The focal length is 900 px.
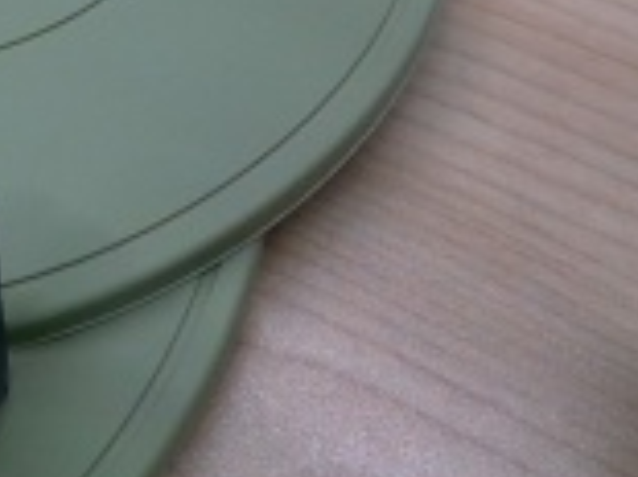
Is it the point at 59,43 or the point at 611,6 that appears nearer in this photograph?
the point at 59,43

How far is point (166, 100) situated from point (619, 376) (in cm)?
6.7

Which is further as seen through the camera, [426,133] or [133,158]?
[426,133]

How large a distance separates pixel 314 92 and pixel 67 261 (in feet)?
0.129

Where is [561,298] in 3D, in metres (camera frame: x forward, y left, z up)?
(0.120, -0.032, -0.008)

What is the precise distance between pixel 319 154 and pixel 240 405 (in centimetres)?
3.3

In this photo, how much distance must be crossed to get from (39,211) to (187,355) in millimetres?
23

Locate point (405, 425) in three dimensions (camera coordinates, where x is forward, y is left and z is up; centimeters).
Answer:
(11.1, -1.0, -2.3)

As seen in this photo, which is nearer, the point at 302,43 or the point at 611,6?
the point at 302,43

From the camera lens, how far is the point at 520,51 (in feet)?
0.453

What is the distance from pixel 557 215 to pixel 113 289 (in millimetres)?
63

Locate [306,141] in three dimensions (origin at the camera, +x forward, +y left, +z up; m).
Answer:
(0.107, 0.002, 0.012)

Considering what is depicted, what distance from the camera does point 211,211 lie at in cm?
10.8

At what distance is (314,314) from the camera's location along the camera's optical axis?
117mm

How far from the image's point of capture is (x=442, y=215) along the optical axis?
0.409 feet

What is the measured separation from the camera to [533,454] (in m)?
0.110

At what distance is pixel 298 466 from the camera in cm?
10.9

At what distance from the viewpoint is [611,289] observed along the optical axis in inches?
4.74

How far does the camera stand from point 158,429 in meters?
0.100

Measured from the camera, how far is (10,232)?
0.304 ft

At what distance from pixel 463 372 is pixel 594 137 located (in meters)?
0.042
